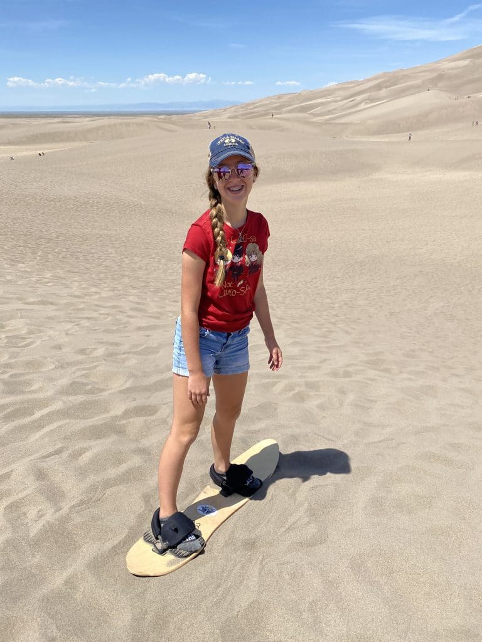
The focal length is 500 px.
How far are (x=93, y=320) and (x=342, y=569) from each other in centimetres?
449

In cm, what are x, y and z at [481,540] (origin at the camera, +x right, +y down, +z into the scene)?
(126, 115, 260)

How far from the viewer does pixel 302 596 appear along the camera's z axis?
220 centimetres

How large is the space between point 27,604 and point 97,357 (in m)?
2.79

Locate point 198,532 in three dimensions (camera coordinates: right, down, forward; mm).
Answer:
(-217, 1087, 2541)

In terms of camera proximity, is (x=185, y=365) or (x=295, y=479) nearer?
(x=185, y=365)

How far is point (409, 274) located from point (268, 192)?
11904 mm

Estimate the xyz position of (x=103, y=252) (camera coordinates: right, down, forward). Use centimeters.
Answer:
(-322, -159, 1159)

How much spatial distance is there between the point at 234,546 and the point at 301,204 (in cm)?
1799

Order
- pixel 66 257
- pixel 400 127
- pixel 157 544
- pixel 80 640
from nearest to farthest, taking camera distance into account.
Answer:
pixel 80 640 < pixel 157 544 < pixel 66 257 < pixel 400 127

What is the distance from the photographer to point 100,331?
220 inches

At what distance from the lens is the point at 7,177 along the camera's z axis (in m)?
21.2

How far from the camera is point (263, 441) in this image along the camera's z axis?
3.59 metres

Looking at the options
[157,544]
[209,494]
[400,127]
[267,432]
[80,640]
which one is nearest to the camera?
[80,640]

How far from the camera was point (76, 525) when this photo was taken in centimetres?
259

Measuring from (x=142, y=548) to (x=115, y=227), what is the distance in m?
13.5

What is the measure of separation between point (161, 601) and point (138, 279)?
764 centimetres

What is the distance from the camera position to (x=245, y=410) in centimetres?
416

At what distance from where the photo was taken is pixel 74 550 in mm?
2445

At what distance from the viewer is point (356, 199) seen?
1970 centimetres

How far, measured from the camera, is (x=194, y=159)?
26.8 metres

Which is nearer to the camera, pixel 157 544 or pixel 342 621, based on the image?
pixel 342 621

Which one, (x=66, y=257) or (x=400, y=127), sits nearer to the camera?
(x=66, y=257)
